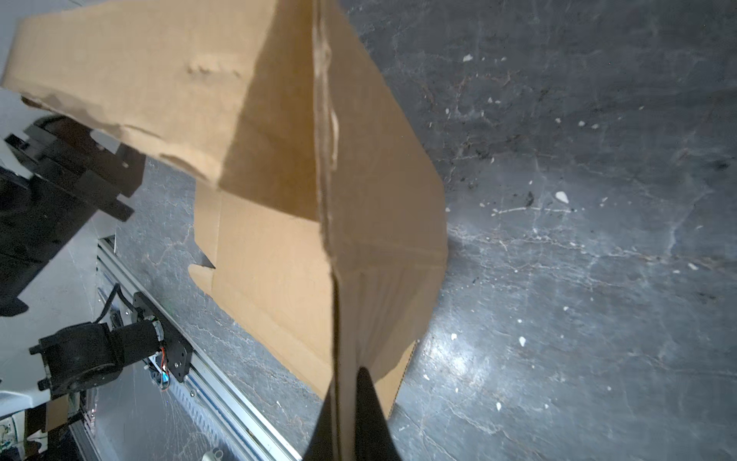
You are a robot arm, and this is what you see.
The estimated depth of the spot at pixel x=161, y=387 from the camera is 47 centimeters.
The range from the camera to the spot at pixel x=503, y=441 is 21 centimeters.
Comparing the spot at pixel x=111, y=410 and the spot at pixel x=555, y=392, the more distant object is the spot at pixel x=111, y=410.
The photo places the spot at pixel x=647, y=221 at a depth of 16 centimeters.
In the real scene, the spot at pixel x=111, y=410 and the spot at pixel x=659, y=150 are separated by 104 centimeters, point to point.
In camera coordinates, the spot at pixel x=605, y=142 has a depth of 17 centimeters.
